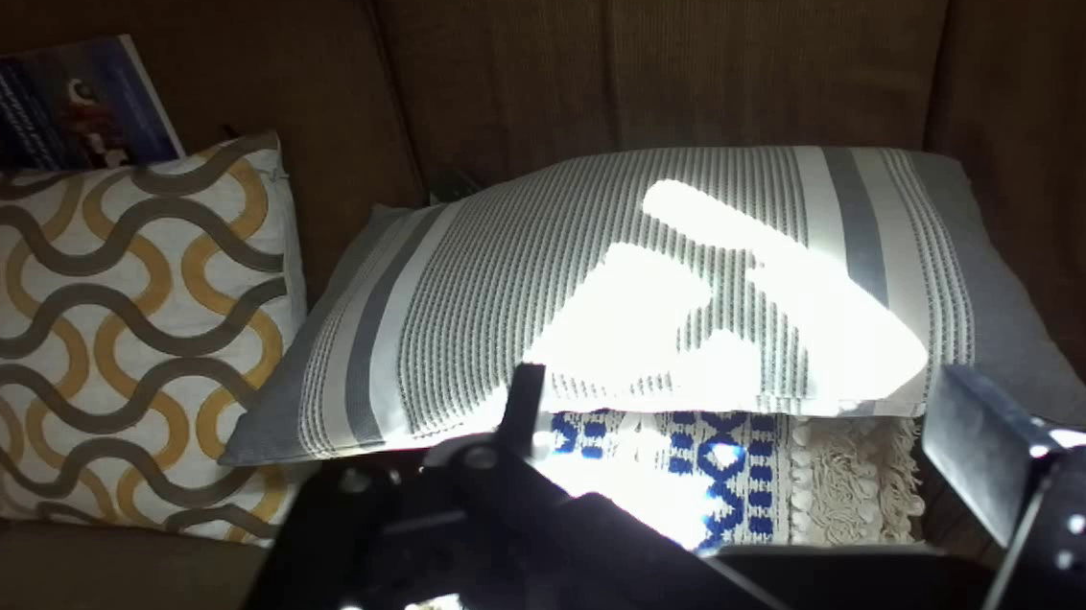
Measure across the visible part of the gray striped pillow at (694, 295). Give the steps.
True size ≈ 56.4 cm
Opposite edges: (313, 313), (1016, 280)
Size in the image = √((1016 - 313)² + (313 - 280)²) = 704 px
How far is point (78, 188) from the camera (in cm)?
73.1
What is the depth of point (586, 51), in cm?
66.2
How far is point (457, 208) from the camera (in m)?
0.671
